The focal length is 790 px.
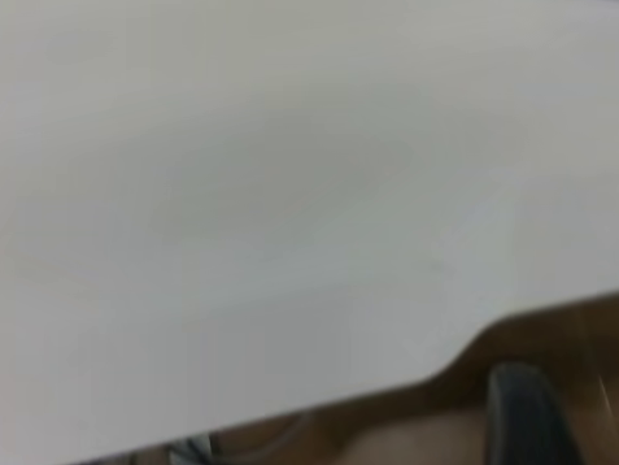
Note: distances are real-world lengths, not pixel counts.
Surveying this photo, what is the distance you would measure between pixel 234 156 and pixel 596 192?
217 millimetres

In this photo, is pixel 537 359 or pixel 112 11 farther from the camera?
pixel 537 359

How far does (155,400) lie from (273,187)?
13.8cm

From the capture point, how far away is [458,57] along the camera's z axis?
1.623 ft

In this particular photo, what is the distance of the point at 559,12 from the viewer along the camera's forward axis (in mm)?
501

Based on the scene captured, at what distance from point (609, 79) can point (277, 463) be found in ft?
2.74

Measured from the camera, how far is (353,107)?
0.49 m

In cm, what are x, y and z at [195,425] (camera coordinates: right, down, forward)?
(-6.1, 10.4, 43.5)

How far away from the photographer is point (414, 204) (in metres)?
0.47

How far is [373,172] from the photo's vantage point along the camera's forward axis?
1.558ft

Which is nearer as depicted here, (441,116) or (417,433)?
(441,116)

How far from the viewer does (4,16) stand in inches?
20.18

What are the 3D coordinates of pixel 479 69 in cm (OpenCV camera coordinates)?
(10.6, -10.2, 49.2)

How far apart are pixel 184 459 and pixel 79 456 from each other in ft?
2.50

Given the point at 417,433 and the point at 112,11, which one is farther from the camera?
the point at 417,433

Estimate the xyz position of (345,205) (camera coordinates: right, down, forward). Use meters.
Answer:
(0.021, -0.016, 0.469)

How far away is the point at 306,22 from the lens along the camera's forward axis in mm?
505

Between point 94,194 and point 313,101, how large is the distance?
0.463 feet

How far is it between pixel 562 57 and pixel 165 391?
31.2 cm

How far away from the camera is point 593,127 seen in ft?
1.57

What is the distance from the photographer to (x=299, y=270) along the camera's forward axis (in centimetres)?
45.9
